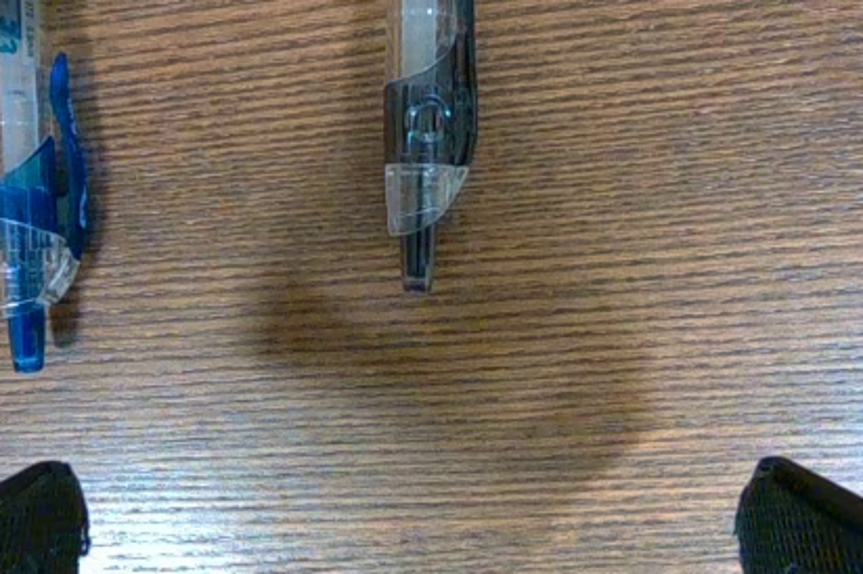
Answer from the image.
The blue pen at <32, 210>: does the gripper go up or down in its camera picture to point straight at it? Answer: up
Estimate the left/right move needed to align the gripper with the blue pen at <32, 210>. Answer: left 0.066 metres
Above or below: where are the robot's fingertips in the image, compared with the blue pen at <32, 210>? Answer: below
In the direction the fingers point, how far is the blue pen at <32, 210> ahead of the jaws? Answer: 0.036 metres
